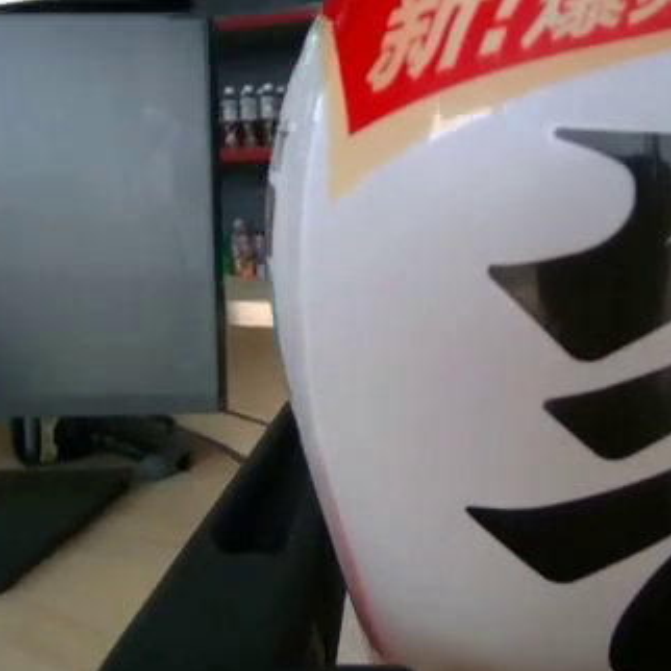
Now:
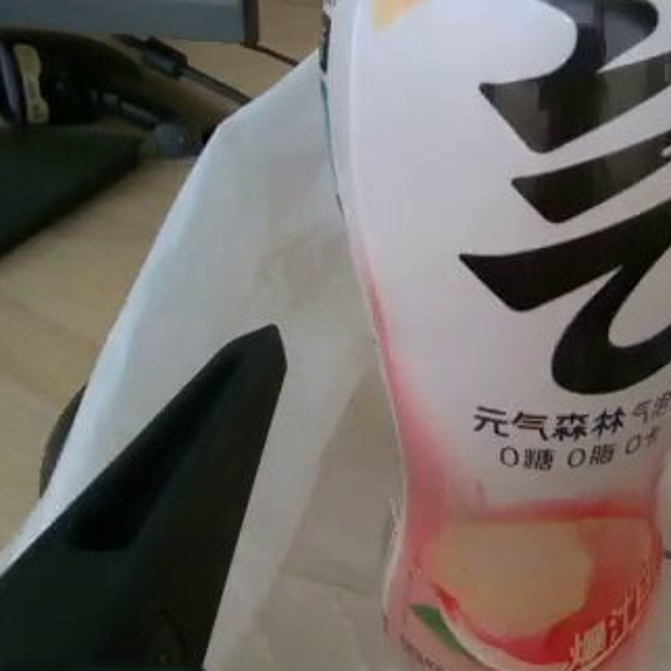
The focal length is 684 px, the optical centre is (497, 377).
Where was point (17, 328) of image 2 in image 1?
[46, 624]
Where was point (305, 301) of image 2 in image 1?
hidden
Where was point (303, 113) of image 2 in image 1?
hidden
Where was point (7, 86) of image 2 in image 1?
[27, 437]
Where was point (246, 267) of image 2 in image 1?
hidden
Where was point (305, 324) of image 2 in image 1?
hidden
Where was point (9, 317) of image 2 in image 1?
[39, 617]
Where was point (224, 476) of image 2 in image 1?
on the gripper
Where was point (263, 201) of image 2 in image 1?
hidden
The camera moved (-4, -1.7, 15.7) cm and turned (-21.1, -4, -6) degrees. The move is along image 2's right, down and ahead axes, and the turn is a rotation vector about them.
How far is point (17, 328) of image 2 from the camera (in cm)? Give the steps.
In image 1: (46, 624)
Lens distortion: small
With the camera's turn undone = (46, 624) rotated by (21.1, 4, 6) degrees = (122, 317)
Disparity in x = 122 - 17 = 105 px
Pixels from centre = 122 - 497 = -375 px
Depth = (focal length · move right - pixels from centre · move ahead) / disparity = (684 · (-4) - (-375) · 15.7) / 105 = (-2736 - (-5887.5)) / 105 = 3151.5 / 105 = 30.0 cm
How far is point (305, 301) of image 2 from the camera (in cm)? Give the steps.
In image 1: hidden, so can't triangulate
Estimated depth ≈ 17.3 cm
